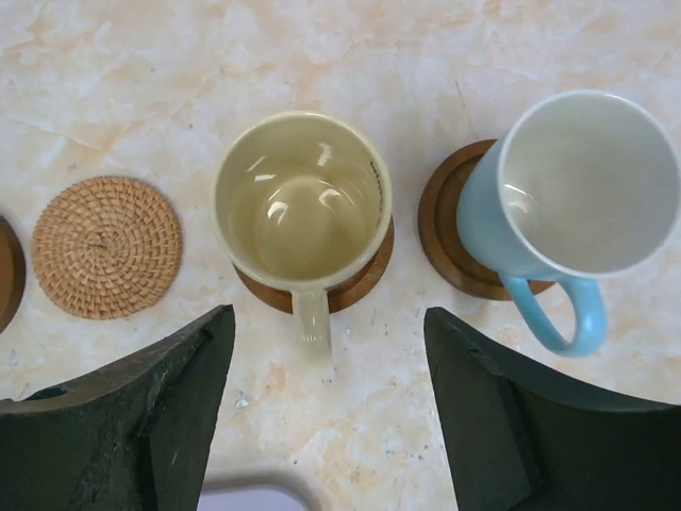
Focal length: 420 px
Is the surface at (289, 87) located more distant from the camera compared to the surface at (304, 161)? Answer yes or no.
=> yes
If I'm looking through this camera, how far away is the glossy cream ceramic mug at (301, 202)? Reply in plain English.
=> Somewhere near 0.274 m.
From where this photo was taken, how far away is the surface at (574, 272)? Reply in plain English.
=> That's 0.172 m.
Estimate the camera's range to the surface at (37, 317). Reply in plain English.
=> 0.276 m from the camera.
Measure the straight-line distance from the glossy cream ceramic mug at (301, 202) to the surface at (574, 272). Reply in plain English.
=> I get 0.165 m.
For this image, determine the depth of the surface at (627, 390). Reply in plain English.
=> Around 0.275 m.
